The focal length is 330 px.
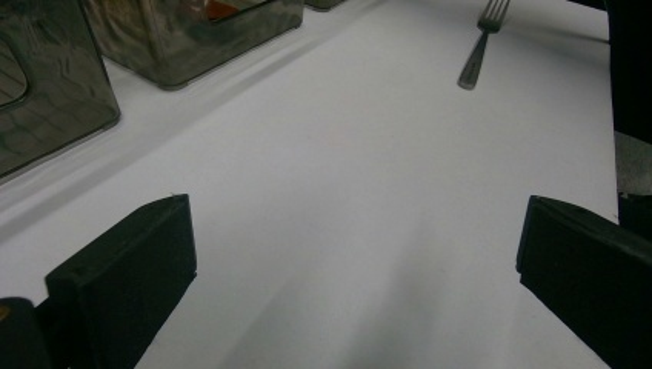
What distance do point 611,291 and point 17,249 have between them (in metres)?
0.193

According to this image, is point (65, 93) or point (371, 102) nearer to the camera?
point (65, 93)

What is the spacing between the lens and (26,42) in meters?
0.132

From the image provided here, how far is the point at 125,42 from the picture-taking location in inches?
7.87

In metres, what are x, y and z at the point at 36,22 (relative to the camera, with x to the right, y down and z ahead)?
(-0.115, -0.065, 0.132)

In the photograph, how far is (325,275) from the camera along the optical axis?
14.3 centimetres

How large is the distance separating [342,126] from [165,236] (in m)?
0.155

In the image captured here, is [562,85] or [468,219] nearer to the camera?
[468,219]

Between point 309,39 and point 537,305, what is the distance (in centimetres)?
24.8

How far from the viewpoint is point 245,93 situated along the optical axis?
22.1 centimetres

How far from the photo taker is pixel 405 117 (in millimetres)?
227

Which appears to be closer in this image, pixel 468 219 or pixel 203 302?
pixel 203 302

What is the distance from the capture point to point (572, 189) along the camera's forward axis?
0.201 metres

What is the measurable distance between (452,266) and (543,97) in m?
0.199

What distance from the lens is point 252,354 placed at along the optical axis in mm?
120

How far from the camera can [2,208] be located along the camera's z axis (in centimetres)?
14.4

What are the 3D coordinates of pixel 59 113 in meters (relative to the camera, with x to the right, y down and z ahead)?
(-0.125, -0.034, 0.155)
